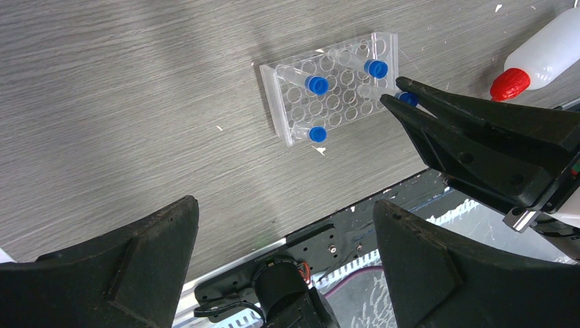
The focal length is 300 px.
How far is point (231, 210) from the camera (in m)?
0.34
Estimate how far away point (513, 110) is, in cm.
19.0
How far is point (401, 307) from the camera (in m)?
0.11
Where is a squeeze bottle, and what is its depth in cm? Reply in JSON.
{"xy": [548, 52], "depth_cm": 35.9}
